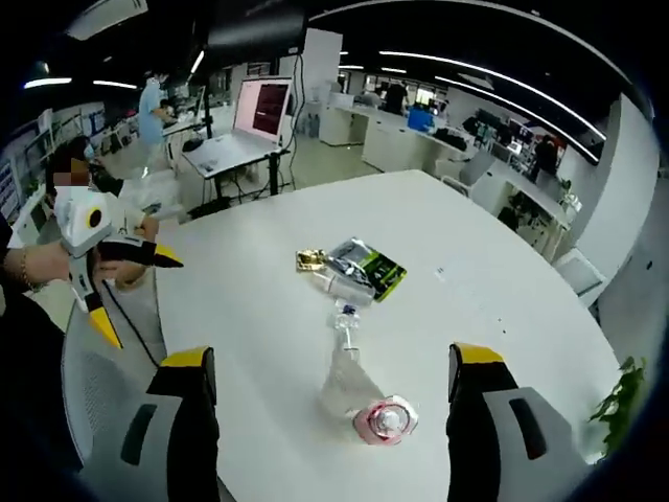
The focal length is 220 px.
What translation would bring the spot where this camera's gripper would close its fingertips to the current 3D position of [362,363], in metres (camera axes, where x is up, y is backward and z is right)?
(-0.124, -0.194, 0.039)

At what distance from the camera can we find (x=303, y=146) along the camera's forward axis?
3.42 m

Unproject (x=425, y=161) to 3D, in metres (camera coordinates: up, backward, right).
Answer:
(1.188, -2.551, 1.250)

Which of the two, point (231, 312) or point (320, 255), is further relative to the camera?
point (320, 255)

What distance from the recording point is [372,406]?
0.469ft

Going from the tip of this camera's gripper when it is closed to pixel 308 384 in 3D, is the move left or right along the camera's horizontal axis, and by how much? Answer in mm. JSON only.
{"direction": "left", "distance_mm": 44}

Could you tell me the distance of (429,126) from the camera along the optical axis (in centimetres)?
212.7

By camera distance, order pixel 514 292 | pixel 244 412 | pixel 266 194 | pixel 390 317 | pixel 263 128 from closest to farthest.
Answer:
pixel 244 412
pixel 390 317
pixel 514 292
pixel 263 128
pixel 266 194

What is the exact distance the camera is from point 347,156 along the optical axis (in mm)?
3245

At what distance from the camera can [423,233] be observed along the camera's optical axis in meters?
0.61

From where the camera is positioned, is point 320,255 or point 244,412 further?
point 320,255

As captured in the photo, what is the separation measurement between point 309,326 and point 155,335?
29.7 centimetres

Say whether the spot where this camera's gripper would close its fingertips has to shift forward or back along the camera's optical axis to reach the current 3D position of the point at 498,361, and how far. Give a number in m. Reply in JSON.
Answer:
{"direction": "back", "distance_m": 0.058}

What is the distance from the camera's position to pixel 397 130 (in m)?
2.34

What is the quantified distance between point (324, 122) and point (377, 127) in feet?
4.18

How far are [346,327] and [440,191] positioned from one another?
794 millimetres

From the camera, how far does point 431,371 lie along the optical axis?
1.025ft

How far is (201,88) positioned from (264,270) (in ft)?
4.60

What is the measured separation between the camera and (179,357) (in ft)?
0.26

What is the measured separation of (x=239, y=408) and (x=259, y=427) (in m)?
0.04

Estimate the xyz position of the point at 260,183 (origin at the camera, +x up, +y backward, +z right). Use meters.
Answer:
(0.703, -2.124, -0.720)

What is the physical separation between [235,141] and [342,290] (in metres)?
0.65

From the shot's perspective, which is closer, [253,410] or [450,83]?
[253,410]

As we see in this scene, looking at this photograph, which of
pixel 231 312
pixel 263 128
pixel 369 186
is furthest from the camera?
pixel 369 186

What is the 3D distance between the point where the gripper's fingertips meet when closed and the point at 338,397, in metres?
0.10

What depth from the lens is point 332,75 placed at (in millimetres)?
3449

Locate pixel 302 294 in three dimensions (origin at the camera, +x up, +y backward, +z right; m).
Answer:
(-0.081, -0.413, -0.054)
